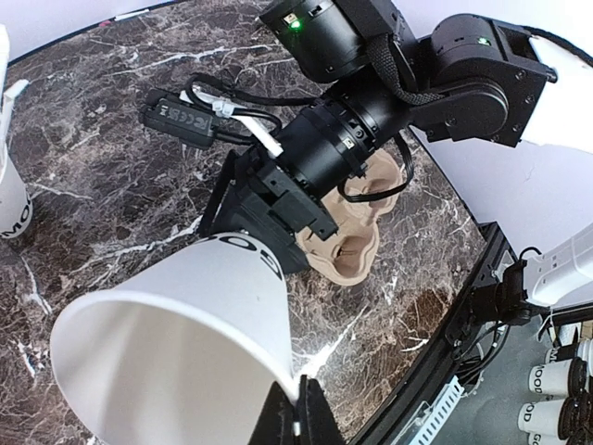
Operator: how far is pixel <259, 24> from pixel <491, 105> in real life
Robot: 50.0cm
Operator: how far is pixel <189, 68> from pixel <154, 239> in real life
Robot: 26.2cm
Operator: how far is pixel <428, 259> from pixel <384, 114> in real life
Robot: 34.8cm
Operator: Which of pixel <384, 114> and pixel <189, 68> is at the greater distance from the camera?
Robot: pixel <189, 68>
Operator: Tell me if pixel <491, 105> is farther away than pixel <259, 24>. Write 1 for yes and 0 for no.
Robot: 0
Operator: Along the viewing direction, how far away is pixel <154, 239>?
Robot: 32.8cm
Operator: Which has more distance from the camera: pixel <359, 231> or pixel <428, 259>?
Robot: pixel <428, 259>
